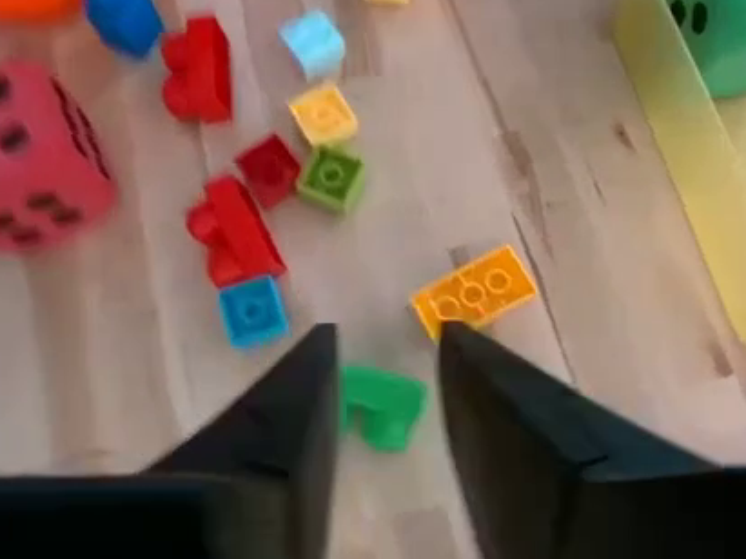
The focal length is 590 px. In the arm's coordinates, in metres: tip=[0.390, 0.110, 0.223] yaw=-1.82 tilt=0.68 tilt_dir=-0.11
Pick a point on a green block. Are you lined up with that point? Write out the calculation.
Green block: at (383, 405)
Going straight down, the gripper lands at: (409, 414)
Offset right in the image ≈ -0.012 m
Offset up in the image ≈ 0.004 m
Image right, in the arm's axes = (cos(yaw), sin(yaw)) = (cos(-1.82), sin(-1.82)) = (-0.247, -0.969)
Image up, in the arm's axes = (-sin(yaw), cos(yaw)) = (0.969, -0.247)
Move = offset right × image right + offset up × image up = -0.012 × (-0.247, -0.969) + 0.004 × (0.969, -0.247) = (0.007, 0.011) m
New position = tip + move = (0.390, 0.110) + (0.007, 0.011) = (0.397, 0.121) m
Distance to move = √(0.007² + 0.011²) = 0.013 m
Lined up (within 0.02 m)? 0.013 < 0.02, so yes
